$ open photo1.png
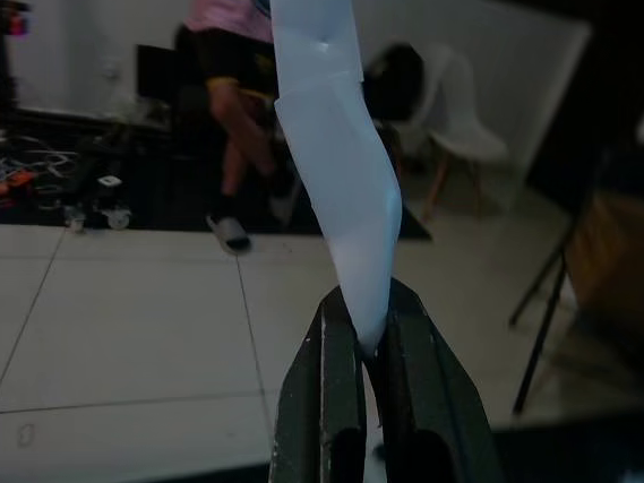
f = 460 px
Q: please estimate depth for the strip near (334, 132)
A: approximately 0.090 m
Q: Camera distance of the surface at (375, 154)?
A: approximately 0.088 m
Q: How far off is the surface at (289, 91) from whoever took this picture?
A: approximately 0.095 m
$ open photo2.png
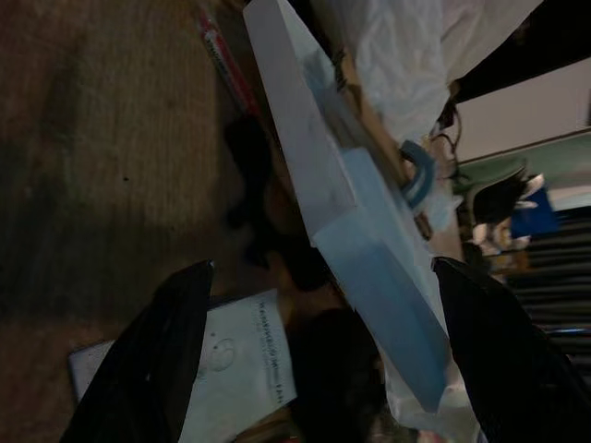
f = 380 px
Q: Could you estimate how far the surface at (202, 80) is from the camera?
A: approximately 0.194 m
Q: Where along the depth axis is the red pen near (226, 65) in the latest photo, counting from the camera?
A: approximately 0.213 m
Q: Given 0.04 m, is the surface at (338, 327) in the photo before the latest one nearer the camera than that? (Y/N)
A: N
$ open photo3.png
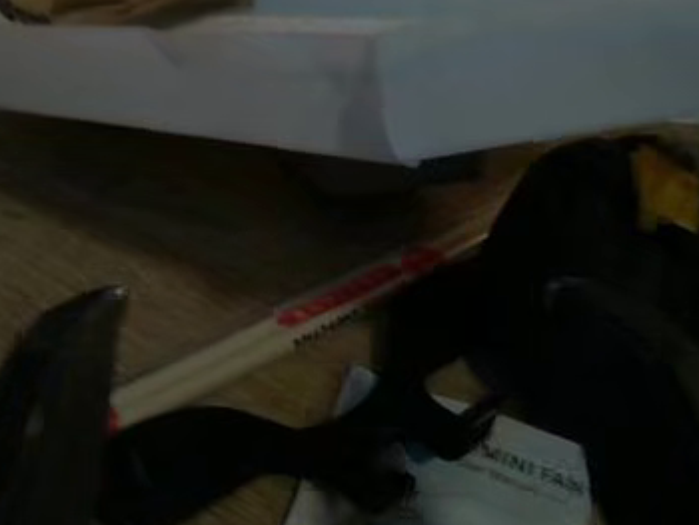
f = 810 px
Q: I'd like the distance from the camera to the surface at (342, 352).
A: approximately 0.167 m
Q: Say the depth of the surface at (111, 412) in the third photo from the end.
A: approximately 0.964 m
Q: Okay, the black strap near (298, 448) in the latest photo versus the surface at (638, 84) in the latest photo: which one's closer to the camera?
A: the surface at (638, 84) in the latest photo
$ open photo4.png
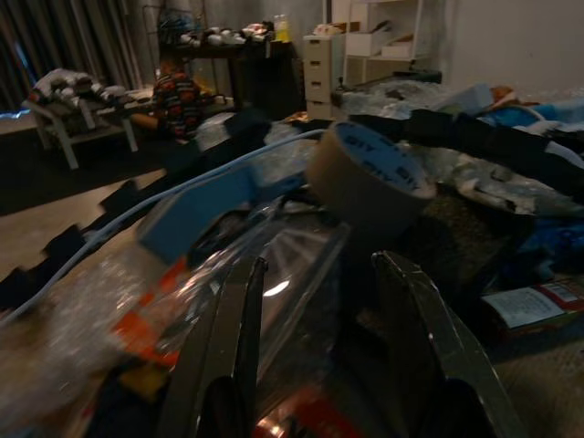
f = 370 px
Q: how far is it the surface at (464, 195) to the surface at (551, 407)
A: approximately 0.171 m
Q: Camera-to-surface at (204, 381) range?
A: approximately 0.064 m
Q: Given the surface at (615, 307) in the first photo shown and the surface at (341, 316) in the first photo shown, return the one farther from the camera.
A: the surface at (615, 307) in the first photo shown
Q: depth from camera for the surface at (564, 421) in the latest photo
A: approximately 0.187 m
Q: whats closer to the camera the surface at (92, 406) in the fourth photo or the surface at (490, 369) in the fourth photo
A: the surface at (490, 369) in the fourth photo
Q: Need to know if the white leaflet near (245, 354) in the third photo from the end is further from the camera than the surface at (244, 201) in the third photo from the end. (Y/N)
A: N
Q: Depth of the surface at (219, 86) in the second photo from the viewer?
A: approximately 0.203 m
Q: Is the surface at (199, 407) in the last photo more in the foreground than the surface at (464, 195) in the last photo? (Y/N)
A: Y
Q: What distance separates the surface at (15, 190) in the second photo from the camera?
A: approximately 0.110 m
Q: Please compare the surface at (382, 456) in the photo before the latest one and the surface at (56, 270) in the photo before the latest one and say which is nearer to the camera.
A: the surface at (382, 456) in the photo before the latest one
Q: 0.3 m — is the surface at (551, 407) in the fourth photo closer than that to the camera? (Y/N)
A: Y
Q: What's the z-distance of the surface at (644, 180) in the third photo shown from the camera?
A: approximately 0.164 m
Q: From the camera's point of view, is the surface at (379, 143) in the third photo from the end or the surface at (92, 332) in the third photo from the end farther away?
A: the surface at (379, 143) in the third photo from the end
